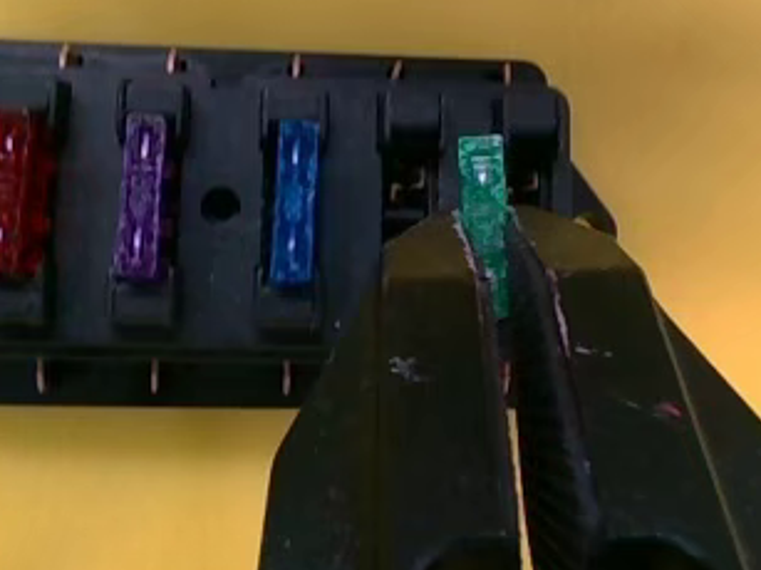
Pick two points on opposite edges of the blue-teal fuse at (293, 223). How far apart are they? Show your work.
Physical span ≈ 2.0 cm
Edges: (290, 287), (298, 121)
Span in the image = √((298 − 290)² + (287 − 121)²) = 166 px
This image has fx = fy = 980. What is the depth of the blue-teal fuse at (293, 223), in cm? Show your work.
Depth = focal length × physical span ÷ span in the image = 980 × 2.0 ÷ 166 = 11.8 cm
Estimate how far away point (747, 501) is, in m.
0.062
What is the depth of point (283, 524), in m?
0.061
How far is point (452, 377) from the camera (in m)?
0.068
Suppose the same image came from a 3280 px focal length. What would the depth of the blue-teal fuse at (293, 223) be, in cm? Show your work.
Depth = focal length × physical span ÷ span in the image = 3280 × 2.0 ÷ 166 = 39.5 cm
